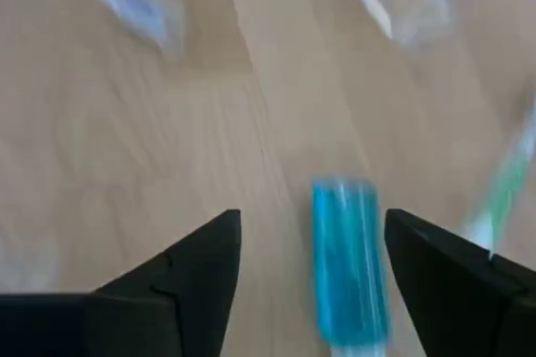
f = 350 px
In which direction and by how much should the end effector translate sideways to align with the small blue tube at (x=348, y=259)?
Right by 2.0 cm.
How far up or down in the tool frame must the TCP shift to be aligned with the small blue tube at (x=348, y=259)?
Down by 3.9 cm.
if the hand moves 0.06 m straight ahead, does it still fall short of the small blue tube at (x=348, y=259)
No.
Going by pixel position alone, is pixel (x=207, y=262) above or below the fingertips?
Below.
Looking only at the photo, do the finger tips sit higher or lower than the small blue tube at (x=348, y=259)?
Higher.
